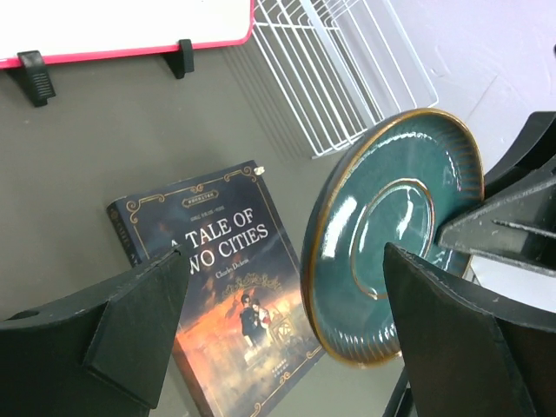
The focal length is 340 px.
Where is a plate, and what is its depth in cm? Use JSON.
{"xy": [391, 234], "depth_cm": 18.9}
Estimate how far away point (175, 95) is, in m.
0.348
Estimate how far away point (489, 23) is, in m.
0.592
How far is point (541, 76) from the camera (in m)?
0.577
